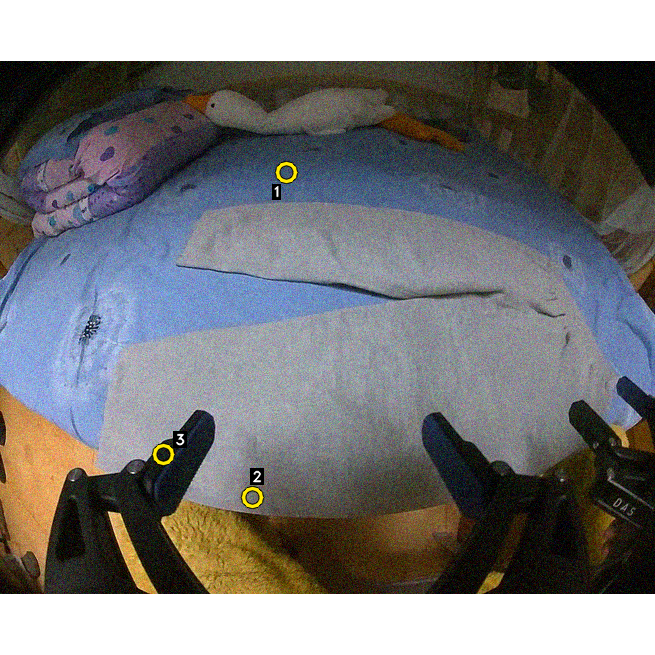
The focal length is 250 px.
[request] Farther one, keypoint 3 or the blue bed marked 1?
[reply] blue bed marked 1
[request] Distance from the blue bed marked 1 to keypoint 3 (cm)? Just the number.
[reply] 54.9
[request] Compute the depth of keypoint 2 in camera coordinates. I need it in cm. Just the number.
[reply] 15.1
